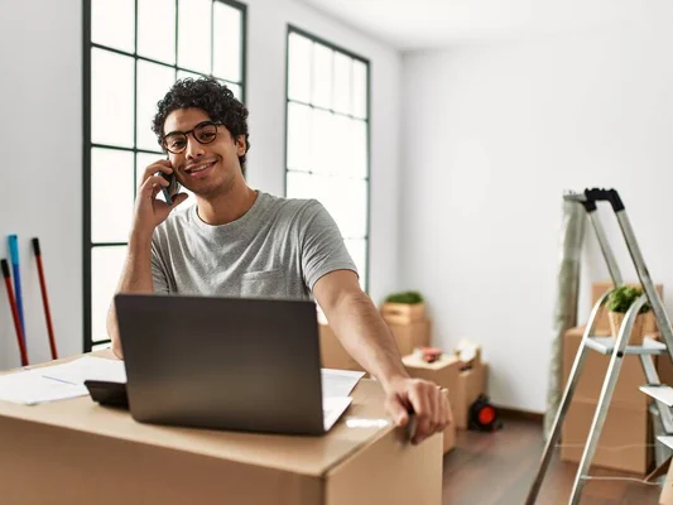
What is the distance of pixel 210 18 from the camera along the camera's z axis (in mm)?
3506

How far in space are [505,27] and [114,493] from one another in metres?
4.18

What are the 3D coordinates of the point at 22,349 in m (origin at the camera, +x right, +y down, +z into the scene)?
(-1.11, 0.34, 2.52)

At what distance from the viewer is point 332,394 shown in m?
1.09

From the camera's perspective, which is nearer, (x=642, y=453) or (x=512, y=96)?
(x=642, y=453)

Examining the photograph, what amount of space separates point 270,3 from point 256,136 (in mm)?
733

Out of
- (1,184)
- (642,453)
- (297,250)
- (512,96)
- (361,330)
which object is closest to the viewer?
(361,330)

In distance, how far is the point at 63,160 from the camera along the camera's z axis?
275cm

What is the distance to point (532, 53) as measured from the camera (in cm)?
470

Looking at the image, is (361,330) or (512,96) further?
(512,96)

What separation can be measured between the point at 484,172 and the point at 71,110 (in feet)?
9.68

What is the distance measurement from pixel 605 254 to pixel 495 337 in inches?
83.3

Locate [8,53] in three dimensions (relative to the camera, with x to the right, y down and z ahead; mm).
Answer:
(-1152, -698, 2515)

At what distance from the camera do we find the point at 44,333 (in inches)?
107

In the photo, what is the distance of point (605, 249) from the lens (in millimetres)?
2816

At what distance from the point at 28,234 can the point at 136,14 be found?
1118mm

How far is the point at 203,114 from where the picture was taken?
1642mm

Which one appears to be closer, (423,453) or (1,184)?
(423,453)

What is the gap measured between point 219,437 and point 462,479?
305cm

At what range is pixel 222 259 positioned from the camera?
1689 millimetres

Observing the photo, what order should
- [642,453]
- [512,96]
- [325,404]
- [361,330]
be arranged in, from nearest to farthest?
[325,404]
[361,330]
[642,453]
[512,96]

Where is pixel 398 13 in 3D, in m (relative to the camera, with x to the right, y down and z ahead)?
(0.37, -1.41, 4.20)

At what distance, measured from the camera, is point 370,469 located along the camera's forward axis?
85 centimetres
